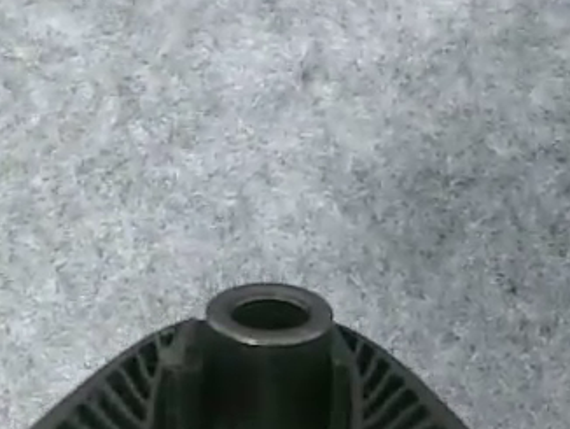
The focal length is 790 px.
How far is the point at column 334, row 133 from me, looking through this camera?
Maybe 22.2 centimeters.

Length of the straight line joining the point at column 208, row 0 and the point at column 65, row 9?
About 4.5 centimeters.

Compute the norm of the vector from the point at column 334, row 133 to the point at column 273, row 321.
The distance is about 10.0 centimeters.

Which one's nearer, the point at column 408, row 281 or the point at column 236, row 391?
The point at column 236, row 391.

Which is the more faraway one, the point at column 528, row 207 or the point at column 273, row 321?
The point at column 528, row 207 is deeper.

